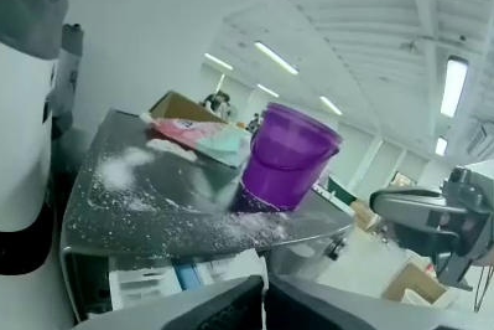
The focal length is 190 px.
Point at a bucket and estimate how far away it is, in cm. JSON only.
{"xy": [292, 145], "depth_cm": 29.3}
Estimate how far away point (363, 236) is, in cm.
391.4
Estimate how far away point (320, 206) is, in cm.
46.8
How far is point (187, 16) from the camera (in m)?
1.034
